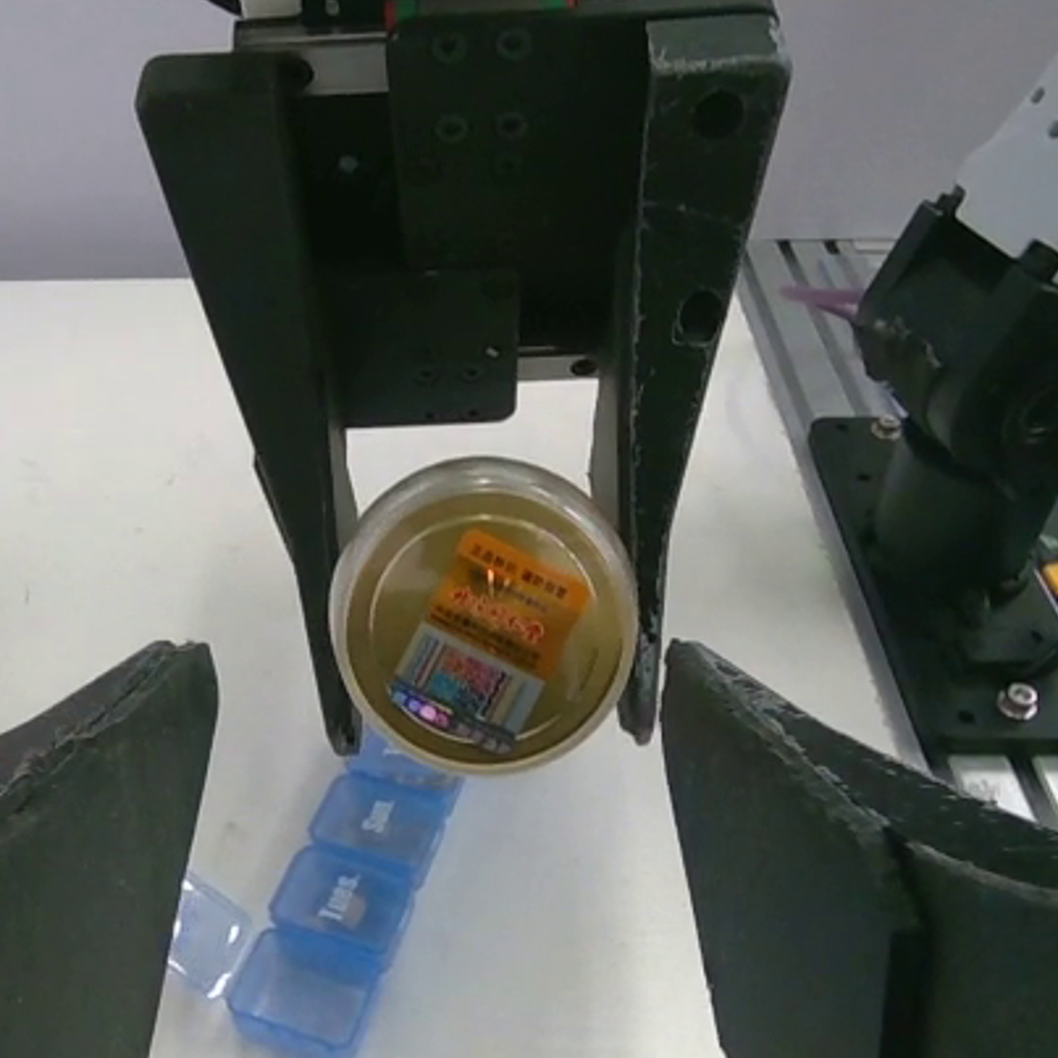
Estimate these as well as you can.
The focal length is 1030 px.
(1) Tell me the width of the label seen at <473, 670> in the real world. A rough figure will do. Spell it out.
Solution: Two centimetres
(2) Say the depth of the label seen at <473, 670>. A rough figure will do. Spell it out.
Solution: Fourteen centimetres
